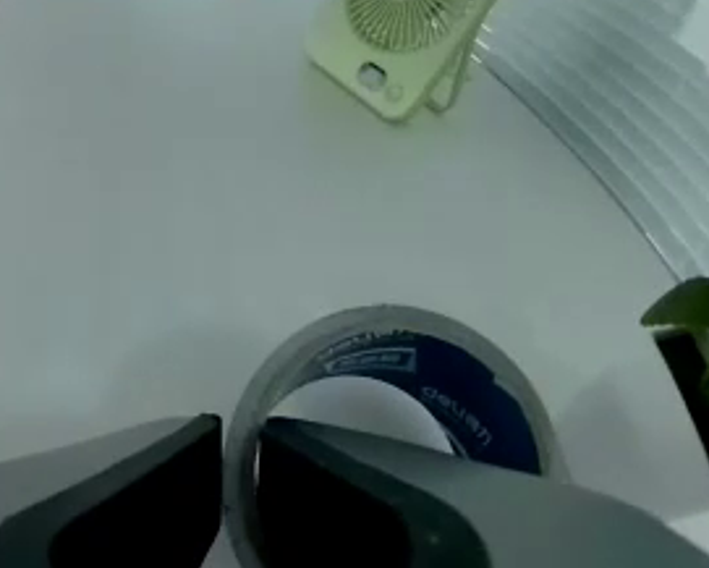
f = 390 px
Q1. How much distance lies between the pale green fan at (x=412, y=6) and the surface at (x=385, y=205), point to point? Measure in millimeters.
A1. 162

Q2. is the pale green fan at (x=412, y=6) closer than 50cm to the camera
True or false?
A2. true

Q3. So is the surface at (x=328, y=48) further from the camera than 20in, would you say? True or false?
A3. false

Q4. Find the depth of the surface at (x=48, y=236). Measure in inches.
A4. 5.6

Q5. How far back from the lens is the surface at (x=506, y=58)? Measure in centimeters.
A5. 48.1

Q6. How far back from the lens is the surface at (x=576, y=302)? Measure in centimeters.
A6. 24.9

